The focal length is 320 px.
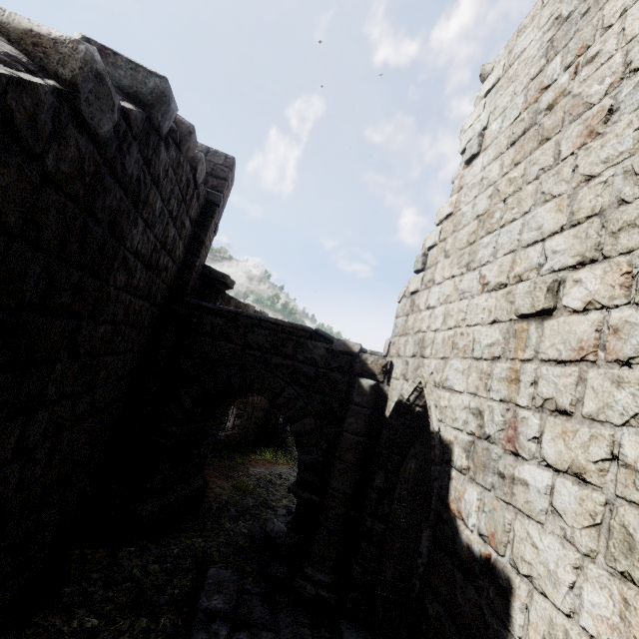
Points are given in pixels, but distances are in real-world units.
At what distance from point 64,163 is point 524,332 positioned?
13.5 ft

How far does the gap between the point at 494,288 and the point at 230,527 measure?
8029mm

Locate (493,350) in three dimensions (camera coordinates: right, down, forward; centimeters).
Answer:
(188, 34, 344)

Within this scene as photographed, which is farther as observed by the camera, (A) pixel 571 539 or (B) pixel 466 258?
(B) pixel 466 258

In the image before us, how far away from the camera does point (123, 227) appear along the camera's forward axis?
3.70m

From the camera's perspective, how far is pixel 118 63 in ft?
10.6

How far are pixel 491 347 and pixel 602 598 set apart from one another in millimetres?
2100

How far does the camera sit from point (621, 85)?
109 inches

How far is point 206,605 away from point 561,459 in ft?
17.4

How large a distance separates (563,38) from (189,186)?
5686mm

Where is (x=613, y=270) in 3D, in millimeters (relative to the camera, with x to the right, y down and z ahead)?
(2191, -368, 2381)

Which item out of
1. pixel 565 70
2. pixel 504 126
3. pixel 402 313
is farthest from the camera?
pixel 402 313

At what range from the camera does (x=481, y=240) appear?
14.1 ft

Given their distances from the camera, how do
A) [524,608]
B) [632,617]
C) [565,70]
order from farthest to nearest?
[565,70] → [524,608] → [632,617]

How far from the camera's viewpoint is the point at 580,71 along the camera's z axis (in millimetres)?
3334

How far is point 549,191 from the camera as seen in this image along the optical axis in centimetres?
329

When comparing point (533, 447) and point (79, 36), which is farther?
point (79, 36)

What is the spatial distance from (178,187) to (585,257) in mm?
5418

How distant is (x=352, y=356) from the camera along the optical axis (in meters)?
6.29

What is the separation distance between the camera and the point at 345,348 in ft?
20.8

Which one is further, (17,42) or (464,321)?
(464,321)

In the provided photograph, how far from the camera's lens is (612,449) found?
2.05 meters

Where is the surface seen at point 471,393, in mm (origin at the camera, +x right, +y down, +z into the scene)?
(1718, 839, 3605)
